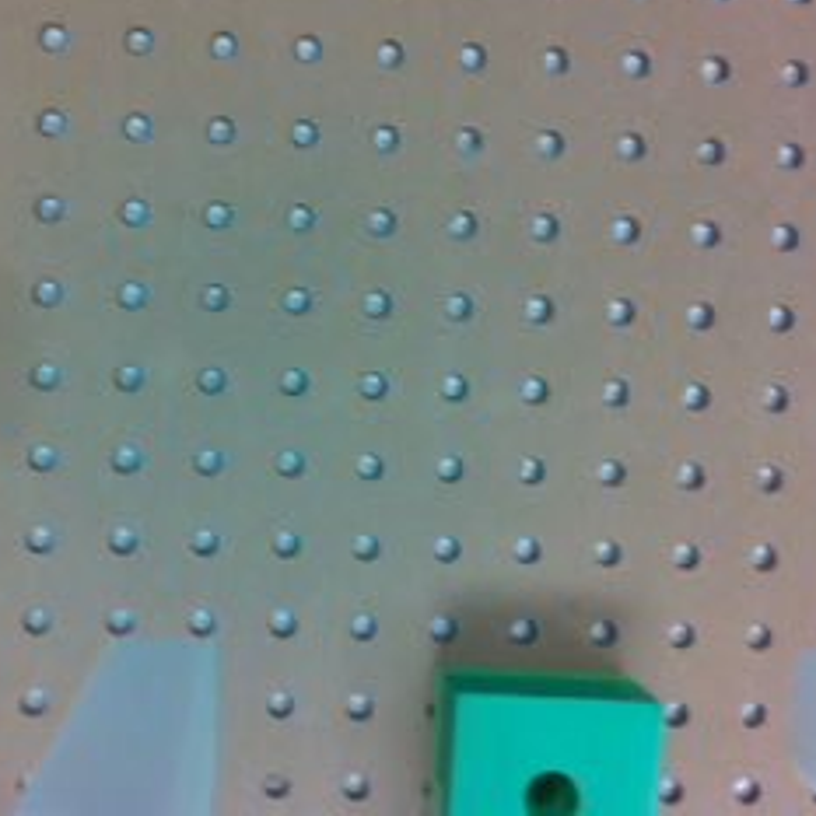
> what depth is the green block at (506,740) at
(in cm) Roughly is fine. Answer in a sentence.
The z-distance from the camera to the green block at (506,740) is 31 centimetres.
